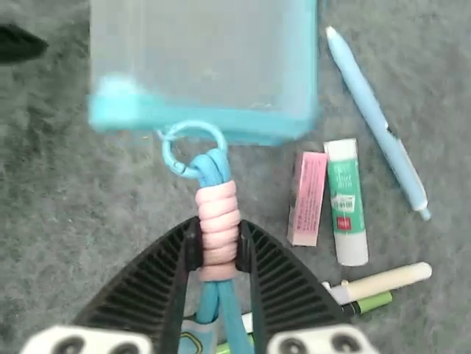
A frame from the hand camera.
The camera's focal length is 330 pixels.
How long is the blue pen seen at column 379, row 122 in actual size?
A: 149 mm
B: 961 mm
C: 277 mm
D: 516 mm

A

